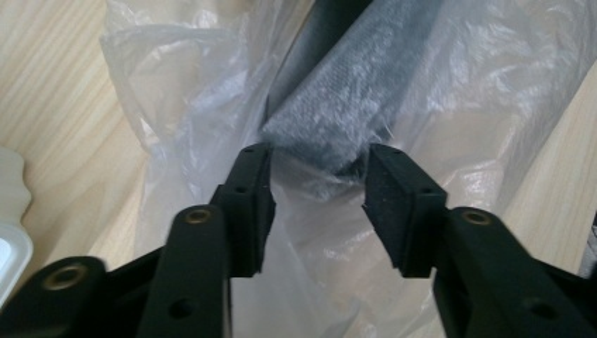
Can you estimate how far the spot at (131,78) is from the spot at (466,123)? Report lengths in mm. Tell me briefly. -> About 190 mm, straight-line.
Measure the spot at (269,300) to the spot at (54,82), straight line. Report lengths in mm. Tell me briefly. -> They're about 174 mm apart.
How far is the spot at (416,117) to the spot at (23,66)? Report lengths in mm. Tell me briefly. -> The distance is about 227 mm.
So how far away from us is the spot at (416,117) in this picture? Report lengths in mm. Tell me briefly. -> That's 159 mm.
Need depth of the spot at (569,120) from the camera. Report lengths in mm. Tell me briefly. -> Approximately 166 mm.
